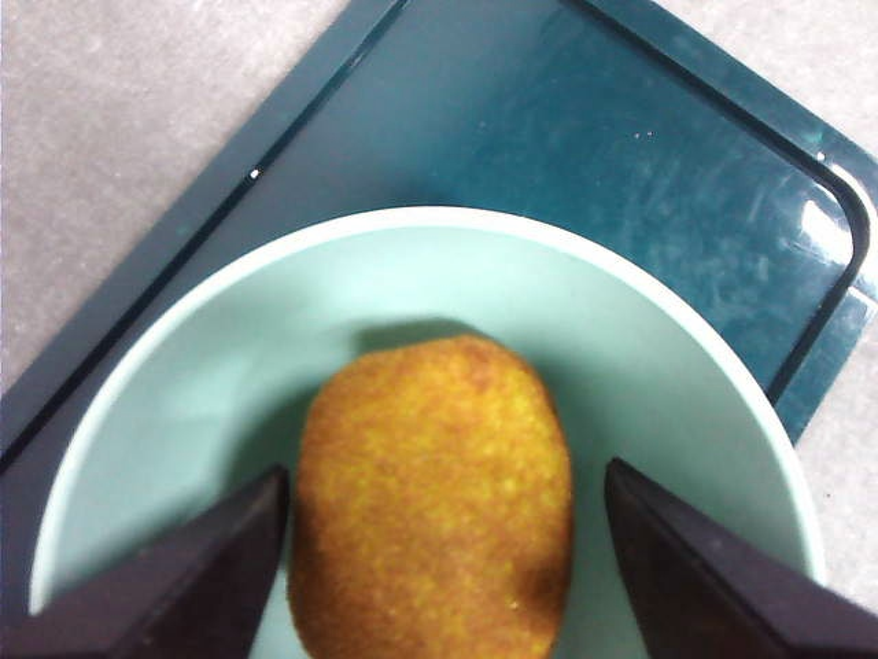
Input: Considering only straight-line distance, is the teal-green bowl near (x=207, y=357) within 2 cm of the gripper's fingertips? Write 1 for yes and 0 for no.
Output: 0
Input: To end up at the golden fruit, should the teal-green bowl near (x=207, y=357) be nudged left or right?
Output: right
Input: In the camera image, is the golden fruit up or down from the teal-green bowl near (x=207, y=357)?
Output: down
